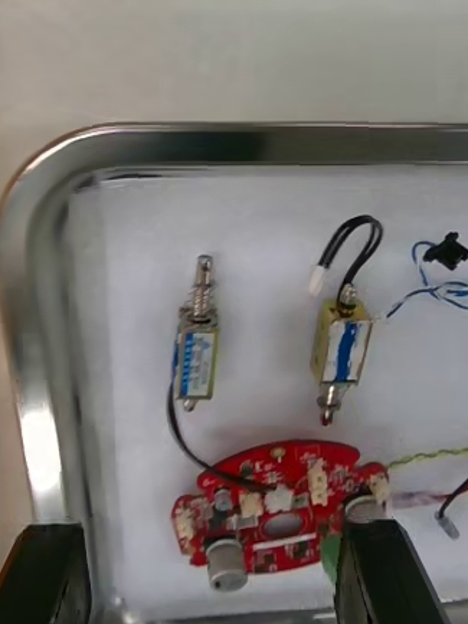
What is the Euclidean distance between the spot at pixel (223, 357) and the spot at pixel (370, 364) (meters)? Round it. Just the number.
0.06
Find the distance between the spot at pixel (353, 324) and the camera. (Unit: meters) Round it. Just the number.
0.20
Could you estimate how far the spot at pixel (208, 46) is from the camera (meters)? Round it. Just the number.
0.17
